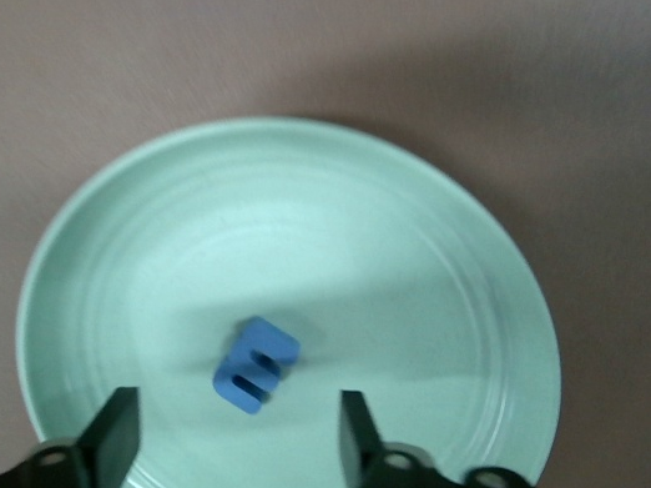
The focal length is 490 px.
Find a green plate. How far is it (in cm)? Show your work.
Location: (306, 225)
Endpoints: (23, 387), (526, 264)
Span in the image = √((526 - 23)² + (387 - 264)²) = 518 px
Physical span ≈ 18.9 cm
Depth = focal length · physical span / span in the image = 490 · 18.9 / 518 = 17.9 cm
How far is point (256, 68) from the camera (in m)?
0.174
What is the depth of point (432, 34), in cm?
16.2
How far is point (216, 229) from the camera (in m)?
0.186
